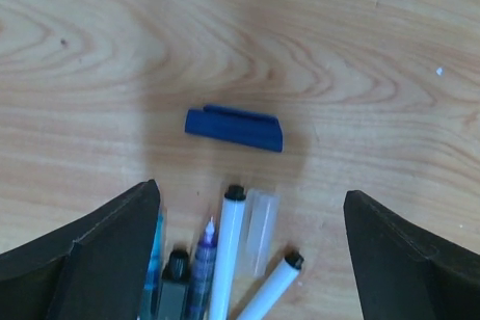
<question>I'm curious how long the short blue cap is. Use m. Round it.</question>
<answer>Estimated 0.04 m.</answer>
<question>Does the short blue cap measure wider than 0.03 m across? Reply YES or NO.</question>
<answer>NO</answer>
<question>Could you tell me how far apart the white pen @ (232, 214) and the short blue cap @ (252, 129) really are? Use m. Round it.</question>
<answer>Around 0.04 m.</answer>
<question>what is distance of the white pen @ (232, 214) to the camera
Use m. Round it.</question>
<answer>Approximately 0.18 m.</answer>
